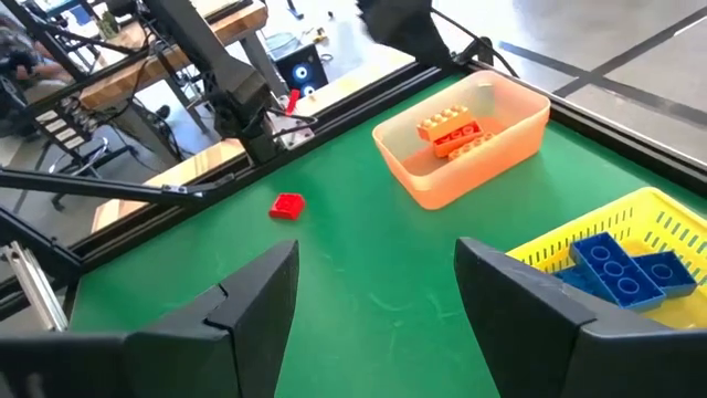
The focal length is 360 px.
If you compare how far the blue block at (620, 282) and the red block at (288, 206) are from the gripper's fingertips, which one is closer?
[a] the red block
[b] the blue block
b

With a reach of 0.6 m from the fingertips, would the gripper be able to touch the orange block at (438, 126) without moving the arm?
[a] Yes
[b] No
a

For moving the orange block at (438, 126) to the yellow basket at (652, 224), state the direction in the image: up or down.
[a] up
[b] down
b

